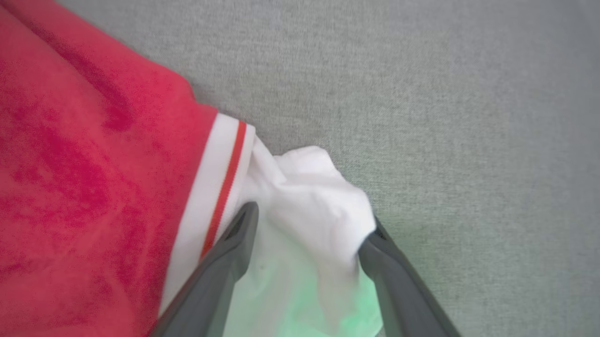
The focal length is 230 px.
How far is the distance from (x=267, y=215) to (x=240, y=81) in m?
0.08

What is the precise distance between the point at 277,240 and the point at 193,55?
114 millimetres

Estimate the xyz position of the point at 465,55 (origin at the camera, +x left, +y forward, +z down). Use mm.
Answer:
(-113, 153, -76)

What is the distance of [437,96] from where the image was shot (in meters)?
0.14

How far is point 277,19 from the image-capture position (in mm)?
145

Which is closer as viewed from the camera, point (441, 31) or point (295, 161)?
point (295, 161)

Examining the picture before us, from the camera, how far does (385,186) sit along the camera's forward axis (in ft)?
0.41

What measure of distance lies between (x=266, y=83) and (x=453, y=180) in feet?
0.40

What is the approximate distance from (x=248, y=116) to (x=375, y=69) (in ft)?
0.28

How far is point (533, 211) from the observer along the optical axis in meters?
0.13

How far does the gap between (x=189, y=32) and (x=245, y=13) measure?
3.6 centimetres

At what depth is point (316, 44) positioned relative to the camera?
0.14 m

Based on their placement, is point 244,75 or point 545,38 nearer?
point 244,75

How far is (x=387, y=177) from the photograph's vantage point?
12.5 cm

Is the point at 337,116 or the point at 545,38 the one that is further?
the point at 545,38

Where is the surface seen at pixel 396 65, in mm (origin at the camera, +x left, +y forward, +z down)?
(-61, 145, -64)

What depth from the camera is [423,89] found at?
5.63 inches

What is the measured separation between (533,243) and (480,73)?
11.1 cm

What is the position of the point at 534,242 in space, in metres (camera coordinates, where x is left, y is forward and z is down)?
(-0.138, 0.130, 0.044)

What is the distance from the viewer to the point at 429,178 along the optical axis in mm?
129

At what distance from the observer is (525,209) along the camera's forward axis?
13.4 cm
